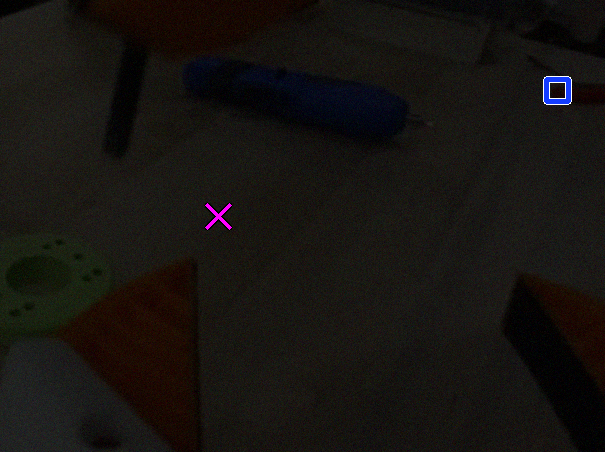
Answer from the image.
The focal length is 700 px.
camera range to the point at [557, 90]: 79.2 cm.
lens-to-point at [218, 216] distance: 51.0 cm.
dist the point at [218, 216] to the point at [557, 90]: 45.0 cm.
